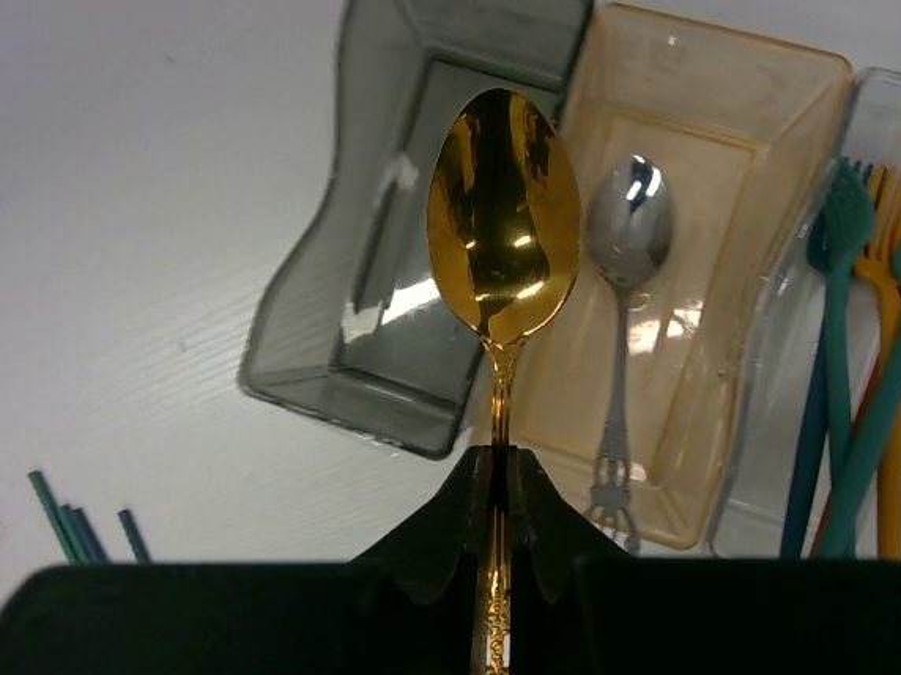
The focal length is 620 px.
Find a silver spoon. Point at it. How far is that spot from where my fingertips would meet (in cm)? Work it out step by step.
Where the fingertips would meet: pixel (498, 462), depth: about 14.9 cm
Silver spoon: pixel (627, 235), depth: about 23.0 cm
Ahead = object depth - fingertip depth = 23.0 - 14.9 = 8.1 cm
Right of the fingertips: about 4.8 cm
Down from the fingertips: about -7.3 cm
Distance = sqrt(ahead^2 + right^2 + down^2) = sqrt(8.1^2 + 4.8^2 + (-7.3)^2) = 11.9 cm
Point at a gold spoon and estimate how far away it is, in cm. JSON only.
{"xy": [501, 203], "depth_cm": 13.0}
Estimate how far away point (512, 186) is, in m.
0.130
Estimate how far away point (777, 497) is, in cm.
25.2
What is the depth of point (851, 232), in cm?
22.5
